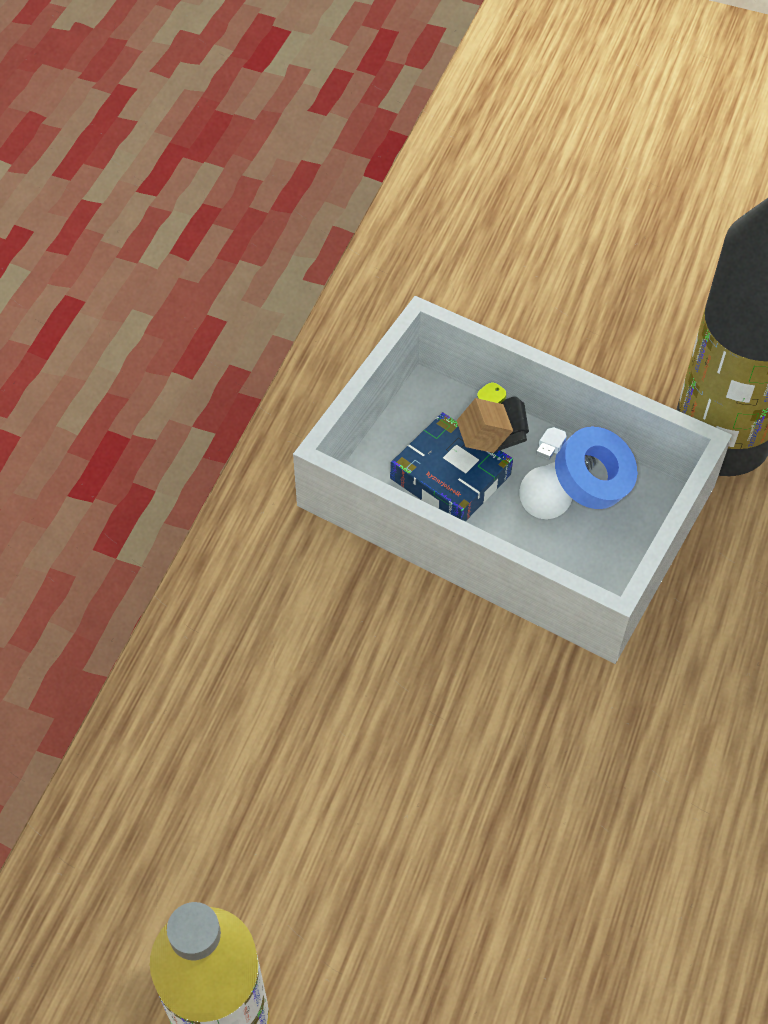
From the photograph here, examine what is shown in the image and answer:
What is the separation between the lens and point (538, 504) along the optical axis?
1198 millimetres

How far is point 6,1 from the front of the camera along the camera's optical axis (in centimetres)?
307.1

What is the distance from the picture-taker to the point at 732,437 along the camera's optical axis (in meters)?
1.212

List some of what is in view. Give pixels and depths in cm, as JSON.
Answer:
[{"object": "bottle", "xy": [208, 969], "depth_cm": 85.0}]

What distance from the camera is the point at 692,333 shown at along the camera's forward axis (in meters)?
1.348

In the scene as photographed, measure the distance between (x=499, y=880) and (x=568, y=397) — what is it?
41.9 centimetres

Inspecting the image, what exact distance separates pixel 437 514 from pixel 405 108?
1925 millimetres

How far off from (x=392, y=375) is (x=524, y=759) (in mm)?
363

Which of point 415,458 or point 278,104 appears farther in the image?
point 278,104

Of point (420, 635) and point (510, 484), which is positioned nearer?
point (420, 635)

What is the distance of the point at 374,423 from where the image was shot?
4.212 ft

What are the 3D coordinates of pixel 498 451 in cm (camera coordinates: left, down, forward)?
(-9.8, -5.2, 123.6)

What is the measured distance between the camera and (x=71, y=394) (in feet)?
8.140

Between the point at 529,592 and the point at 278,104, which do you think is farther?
the point at 278,104

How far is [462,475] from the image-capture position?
122.1 centimetres

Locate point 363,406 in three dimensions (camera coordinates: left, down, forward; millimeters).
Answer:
(18, -90, 1238)

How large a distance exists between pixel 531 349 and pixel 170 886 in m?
0.532

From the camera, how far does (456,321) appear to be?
1.256 m
